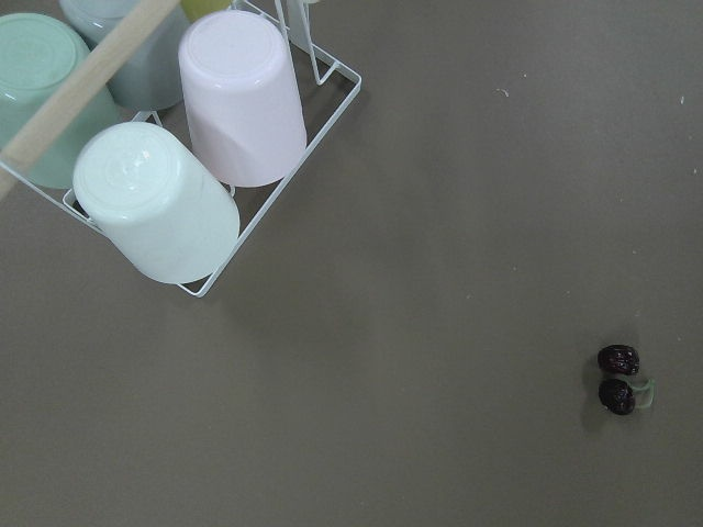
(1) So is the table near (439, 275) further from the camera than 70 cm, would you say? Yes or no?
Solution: no
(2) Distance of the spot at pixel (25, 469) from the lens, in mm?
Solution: approx. 369 mm
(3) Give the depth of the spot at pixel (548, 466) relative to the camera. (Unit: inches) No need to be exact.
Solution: approx. 16 in
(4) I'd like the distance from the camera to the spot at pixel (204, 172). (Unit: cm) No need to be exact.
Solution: approx. 28 cm
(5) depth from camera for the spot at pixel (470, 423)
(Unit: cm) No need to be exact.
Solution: approx. 40 cm
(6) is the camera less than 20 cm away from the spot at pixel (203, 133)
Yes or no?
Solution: no
